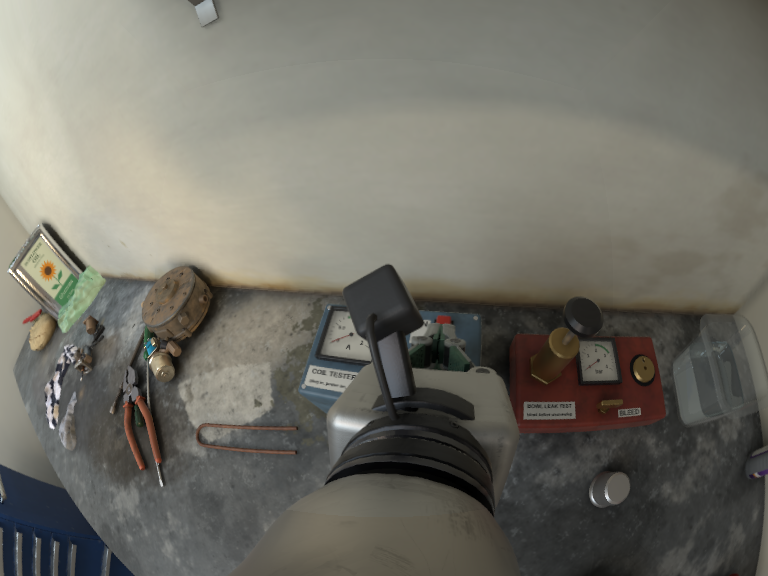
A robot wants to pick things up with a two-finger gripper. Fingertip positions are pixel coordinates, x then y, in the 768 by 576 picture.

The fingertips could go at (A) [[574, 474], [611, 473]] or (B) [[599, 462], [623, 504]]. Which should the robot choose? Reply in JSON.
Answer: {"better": "B", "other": "finger_hits_object"}

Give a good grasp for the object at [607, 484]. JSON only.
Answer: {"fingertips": [[602, 513], [607, 466]]}

